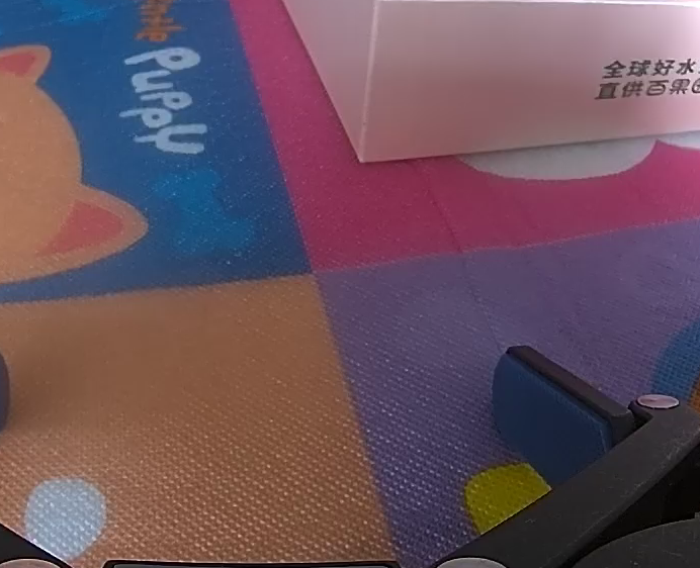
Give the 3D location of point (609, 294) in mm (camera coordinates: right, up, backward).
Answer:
(66, -4, -185)

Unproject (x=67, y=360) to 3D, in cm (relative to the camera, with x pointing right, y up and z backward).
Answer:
(-6.1, -1.8, -15.7)

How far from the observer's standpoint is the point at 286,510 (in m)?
0.139

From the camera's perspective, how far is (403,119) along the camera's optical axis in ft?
0.670

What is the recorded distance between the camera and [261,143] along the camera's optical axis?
0.714 feet

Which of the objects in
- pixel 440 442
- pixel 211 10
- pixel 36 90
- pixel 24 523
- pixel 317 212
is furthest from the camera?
pixel 211 10

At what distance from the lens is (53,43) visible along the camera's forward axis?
250 millimetres

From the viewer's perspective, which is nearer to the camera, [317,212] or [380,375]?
[380,375]

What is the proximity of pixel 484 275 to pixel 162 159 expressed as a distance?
9.5cm

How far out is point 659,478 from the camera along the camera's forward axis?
3.19 inches

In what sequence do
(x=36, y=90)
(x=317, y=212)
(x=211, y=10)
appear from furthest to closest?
(x=211, y=10) → (x=36, y=90) → (x=317, y=212)

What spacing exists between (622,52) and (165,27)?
162 millimetres

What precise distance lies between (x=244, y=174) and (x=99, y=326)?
6.5cm

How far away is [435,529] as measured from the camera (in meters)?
0.139

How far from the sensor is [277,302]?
175 mm

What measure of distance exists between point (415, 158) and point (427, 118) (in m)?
0.015

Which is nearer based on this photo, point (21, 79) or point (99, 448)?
point (99, 448)

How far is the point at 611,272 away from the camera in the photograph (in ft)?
0.627

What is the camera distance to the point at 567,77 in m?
0.208

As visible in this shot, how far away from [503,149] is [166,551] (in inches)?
5.96

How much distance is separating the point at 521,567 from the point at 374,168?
0.156 m

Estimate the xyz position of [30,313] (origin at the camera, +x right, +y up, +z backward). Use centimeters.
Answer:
(-7.3, -0.8, -16.4)

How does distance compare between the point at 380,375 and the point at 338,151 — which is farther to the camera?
the point at 338,151
